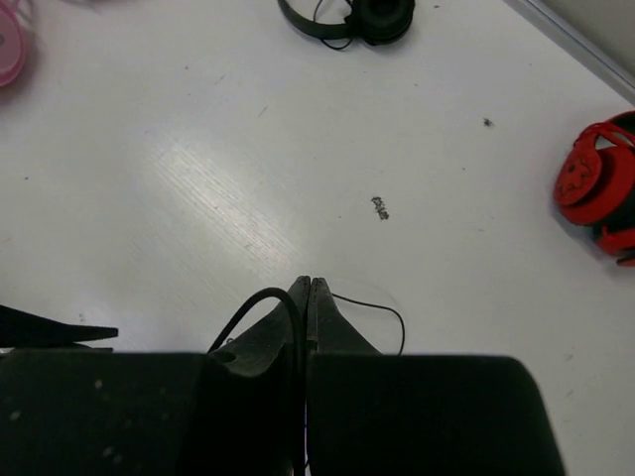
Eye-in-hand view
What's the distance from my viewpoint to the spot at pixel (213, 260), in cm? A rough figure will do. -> 42 cm
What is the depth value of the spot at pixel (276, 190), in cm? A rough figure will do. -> 43 cm
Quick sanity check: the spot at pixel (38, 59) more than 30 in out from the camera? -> no
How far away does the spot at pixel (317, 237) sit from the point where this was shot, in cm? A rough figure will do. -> 43 cm
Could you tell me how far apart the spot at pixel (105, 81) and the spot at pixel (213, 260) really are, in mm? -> 246 mm
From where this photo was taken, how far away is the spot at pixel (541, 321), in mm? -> 425 mm
